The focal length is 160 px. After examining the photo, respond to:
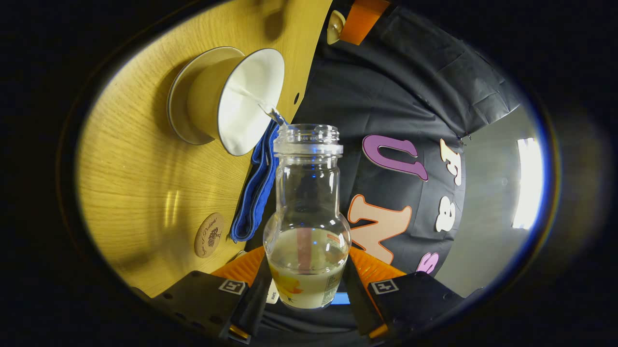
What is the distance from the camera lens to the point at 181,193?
122 mm

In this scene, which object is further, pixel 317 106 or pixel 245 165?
pixel 317 106

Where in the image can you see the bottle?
(307, 217)

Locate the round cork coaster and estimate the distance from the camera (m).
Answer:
[209,234], 0.193 m

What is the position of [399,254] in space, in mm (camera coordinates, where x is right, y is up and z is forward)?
(409, -397, 539)

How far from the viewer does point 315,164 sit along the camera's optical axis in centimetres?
8.5

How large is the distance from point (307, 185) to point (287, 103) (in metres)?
0.481

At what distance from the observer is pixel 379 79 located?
608mm

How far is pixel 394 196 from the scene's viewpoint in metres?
0.589

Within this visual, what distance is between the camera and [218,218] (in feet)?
0.727

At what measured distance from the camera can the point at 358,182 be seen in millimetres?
588

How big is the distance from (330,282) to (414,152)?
791 millimetres

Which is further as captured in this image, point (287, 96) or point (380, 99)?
point (380, 99)

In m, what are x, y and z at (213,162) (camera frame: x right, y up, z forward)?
(-0.125, 0.023, 0.175)

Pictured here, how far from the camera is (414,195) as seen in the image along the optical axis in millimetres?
613

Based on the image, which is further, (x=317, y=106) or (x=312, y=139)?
(x=317, y=106)

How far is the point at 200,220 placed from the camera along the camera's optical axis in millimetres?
171

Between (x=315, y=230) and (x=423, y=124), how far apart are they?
0.986 meters

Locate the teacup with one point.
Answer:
(241, 101)

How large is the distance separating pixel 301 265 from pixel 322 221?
0.119ft
